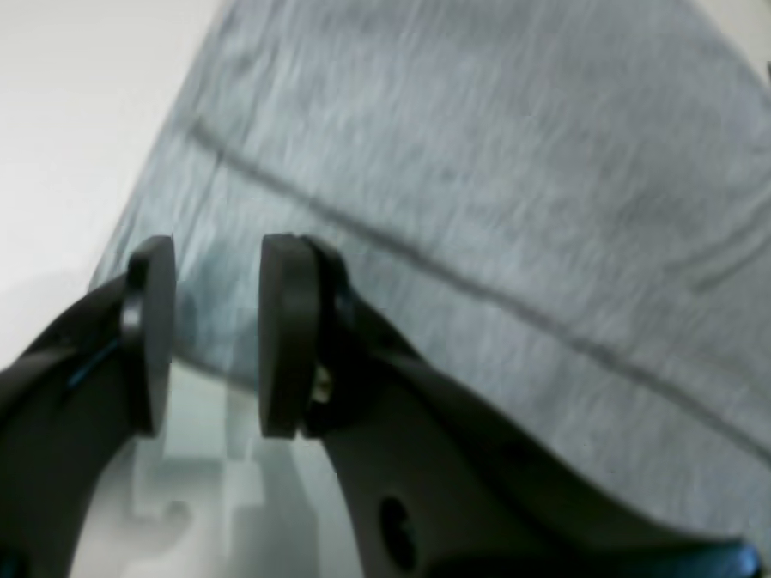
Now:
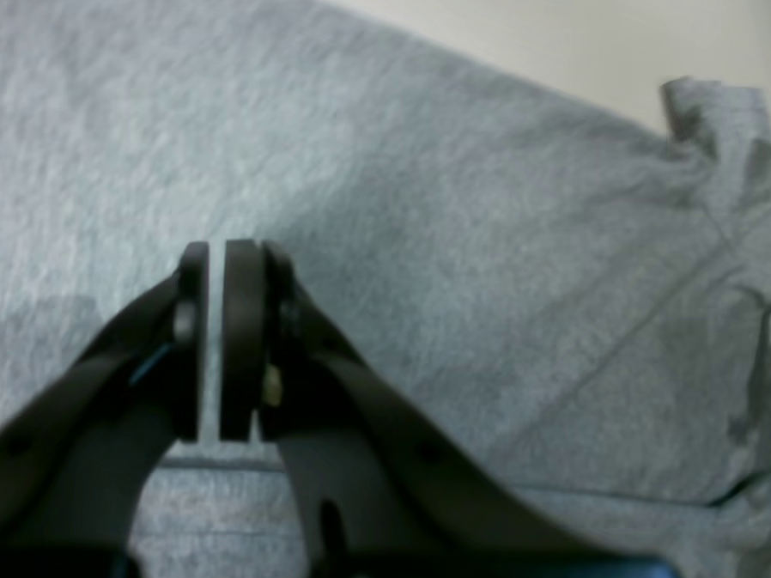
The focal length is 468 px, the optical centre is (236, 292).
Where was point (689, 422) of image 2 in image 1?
out of view
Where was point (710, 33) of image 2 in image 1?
out of view
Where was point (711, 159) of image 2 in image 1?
out of view
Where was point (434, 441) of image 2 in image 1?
on the gripper
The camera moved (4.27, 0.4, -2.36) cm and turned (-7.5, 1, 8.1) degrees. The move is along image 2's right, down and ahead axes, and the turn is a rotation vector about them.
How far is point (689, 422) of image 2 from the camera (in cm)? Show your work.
In image 1: out of view, so can't triangulate
Depth by eye ≈ 28.9 cm
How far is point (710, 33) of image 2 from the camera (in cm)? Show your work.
In image 1: out of view, so can't triangulate
Depth by eye ≈ 33.5 cm
